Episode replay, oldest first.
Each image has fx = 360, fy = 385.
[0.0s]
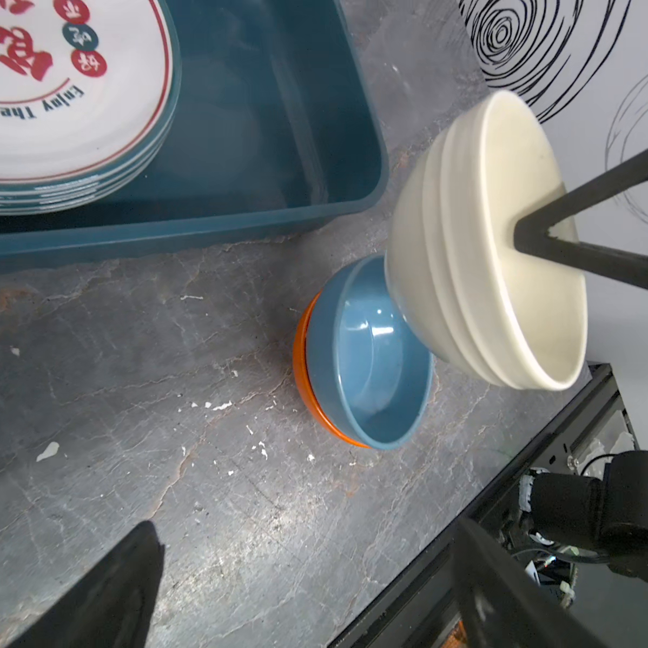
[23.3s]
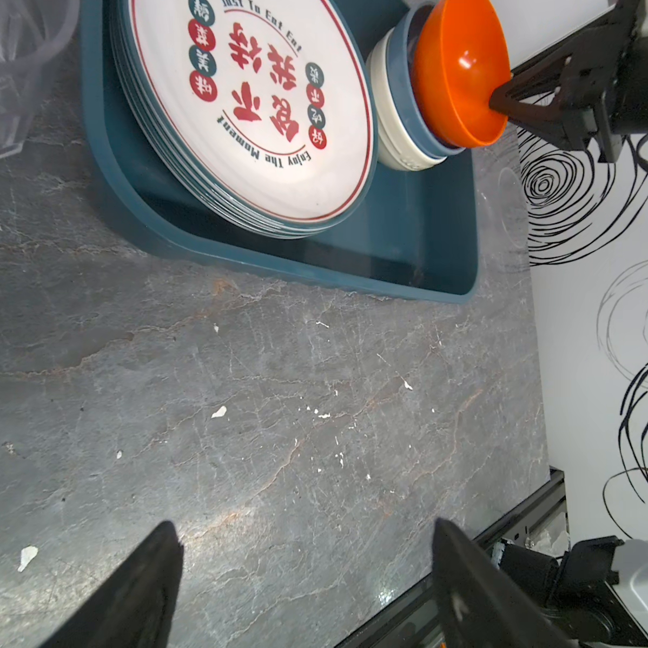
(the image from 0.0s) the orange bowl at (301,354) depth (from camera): 9 inches
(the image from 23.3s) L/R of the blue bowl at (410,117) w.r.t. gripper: Right
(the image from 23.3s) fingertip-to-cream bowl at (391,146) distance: 13 inches
